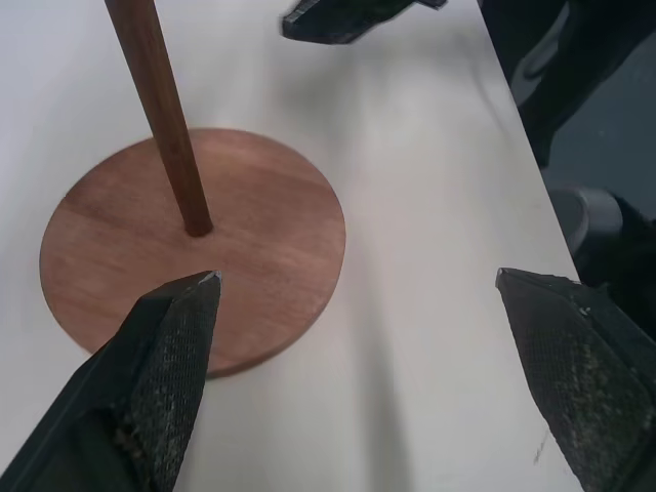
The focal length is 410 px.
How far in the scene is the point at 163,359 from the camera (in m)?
0.068

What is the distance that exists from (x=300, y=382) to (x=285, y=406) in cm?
1.1

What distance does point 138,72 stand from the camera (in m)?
0.119

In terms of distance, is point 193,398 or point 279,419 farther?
point 279,419

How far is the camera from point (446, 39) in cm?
32.5

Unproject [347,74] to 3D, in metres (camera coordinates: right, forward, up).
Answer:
(0.015, 0.289, 0.124)

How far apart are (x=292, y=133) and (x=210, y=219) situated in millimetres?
88

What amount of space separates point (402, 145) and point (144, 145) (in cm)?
15.2

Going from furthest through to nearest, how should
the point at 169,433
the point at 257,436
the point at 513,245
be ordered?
the point at 513,245 > the point at 257,436 > the point at 169,433

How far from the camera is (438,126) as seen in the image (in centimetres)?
26.8

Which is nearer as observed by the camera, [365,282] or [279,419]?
[279,419]

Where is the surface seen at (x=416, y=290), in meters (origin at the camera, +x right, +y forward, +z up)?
(0.044, 0.201, -0.021)

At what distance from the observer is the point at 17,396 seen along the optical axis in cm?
15.9

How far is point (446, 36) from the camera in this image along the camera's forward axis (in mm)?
328

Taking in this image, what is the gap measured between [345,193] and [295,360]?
0.325 ft

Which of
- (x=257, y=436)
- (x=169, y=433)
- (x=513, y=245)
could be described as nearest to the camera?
(x=169, y=433)

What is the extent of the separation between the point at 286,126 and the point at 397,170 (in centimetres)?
7.5

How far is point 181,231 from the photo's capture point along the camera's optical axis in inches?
7.67

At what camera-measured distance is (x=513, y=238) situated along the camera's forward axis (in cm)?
22.4

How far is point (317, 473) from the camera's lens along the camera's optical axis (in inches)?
6.08

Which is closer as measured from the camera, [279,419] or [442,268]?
[279,419]

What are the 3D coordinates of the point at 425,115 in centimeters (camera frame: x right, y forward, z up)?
(6.6, 27.3, 9.0)

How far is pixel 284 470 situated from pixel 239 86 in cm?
23.1
